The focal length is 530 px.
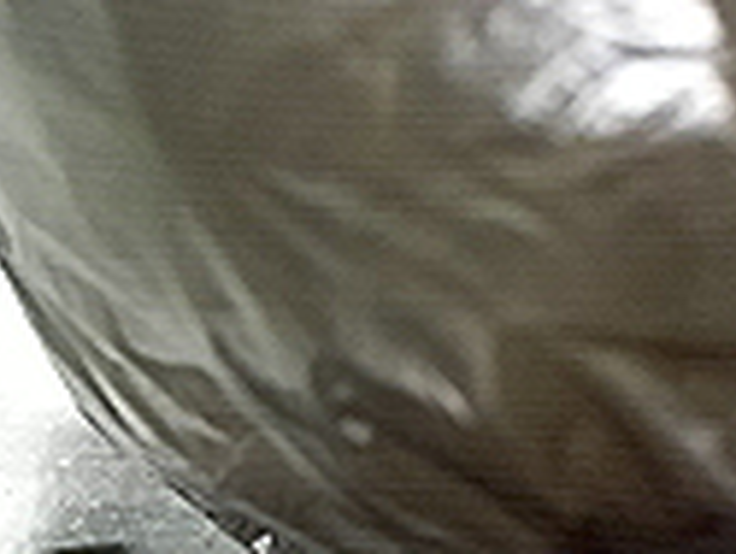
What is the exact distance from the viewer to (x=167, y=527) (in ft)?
1.283

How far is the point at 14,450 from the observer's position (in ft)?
1.134

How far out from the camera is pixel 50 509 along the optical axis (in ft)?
1.182

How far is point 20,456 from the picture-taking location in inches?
13.67

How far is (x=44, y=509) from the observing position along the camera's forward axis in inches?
14.15

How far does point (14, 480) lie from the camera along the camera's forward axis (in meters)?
0.349

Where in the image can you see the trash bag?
(409, 256)

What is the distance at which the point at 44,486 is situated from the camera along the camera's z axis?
1.169 feet

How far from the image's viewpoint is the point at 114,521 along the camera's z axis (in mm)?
377
